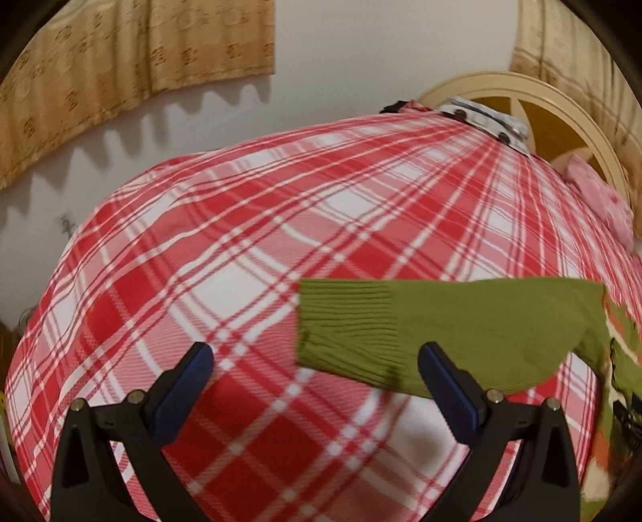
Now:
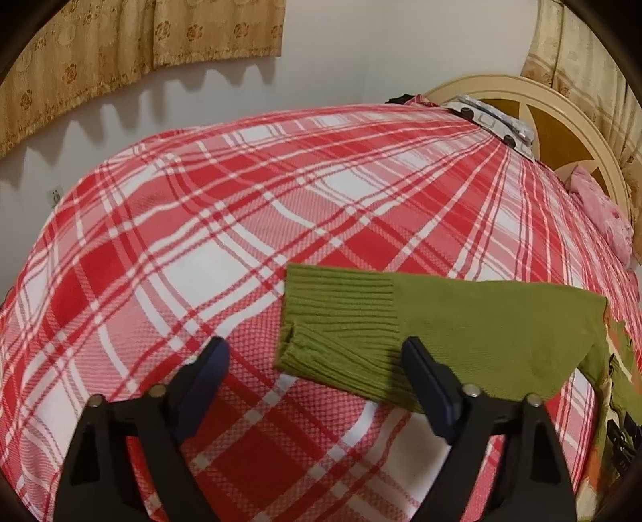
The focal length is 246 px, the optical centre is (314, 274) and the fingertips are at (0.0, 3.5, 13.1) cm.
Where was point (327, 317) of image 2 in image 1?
[336, 321]
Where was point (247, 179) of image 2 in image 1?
[258, 205]
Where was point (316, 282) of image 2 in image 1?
[325, 292]
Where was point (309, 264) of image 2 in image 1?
[318, 278]
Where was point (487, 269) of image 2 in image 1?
[479, 270]
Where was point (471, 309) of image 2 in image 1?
[462, 307]
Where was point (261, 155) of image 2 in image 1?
[267, 180]
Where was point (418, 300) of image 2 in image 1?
[413, 302]
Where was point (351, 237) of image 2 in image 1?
[352, 251]
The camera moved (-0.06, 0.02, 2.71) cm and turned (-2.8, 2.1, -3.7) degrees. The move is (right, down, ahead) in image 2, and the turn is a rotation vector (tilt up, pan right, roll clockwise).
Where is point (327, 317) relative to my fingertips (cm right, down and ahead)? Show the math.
In image 1: (336, 321)
Lens distortion: small
With the camera's turn undone = (336, 321) rotated by (2.8, -2.1, 3.7) degrees = (324, 310)
Shift in y = 310 − 317 = -7 px, too small to triangulate
Depth by eye ≈ 12.6 cm
Right of the camera = (x − centre x) × depth / focal length = (327 − 314) × 12.6 / 246 = 0.7 cm
Down from the camera = (y − centre y) × depth / focal length = (317 − 274) × 12.6 / 246 = 2.2 cm
From the fingertips = (right, down, depth) − fingertips = (0.7, 2.2, 12.6) − (0.0, 3.5, 13.1) = (0.7, -1.3, -0.5) cm
Between the fingers? maybe
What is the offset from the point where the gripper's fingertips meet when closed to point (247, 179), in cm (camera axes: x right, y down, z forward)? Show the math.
In image 1: (258, 205)
Lens distortion: small
With the camera's turn undone = (258, 205) rotated by (2.8, -2.1, 3.7) degrees = (253, 187)
Shift in y = 187 − 179 = 8 px, too small to triangulate
Depth by eye ≈ 19.7 cm
Right of the camera ≈ -5.8 cm
Down from the camera ≈ -8.2 cm
From the fingertips = (right, down, depth) − fingertips = (-5.8, -8.2, 19.7) − (0.0, 3.5, 13.1) = (-5.8, -11.7, 6.6) cm
Between the fingers? no
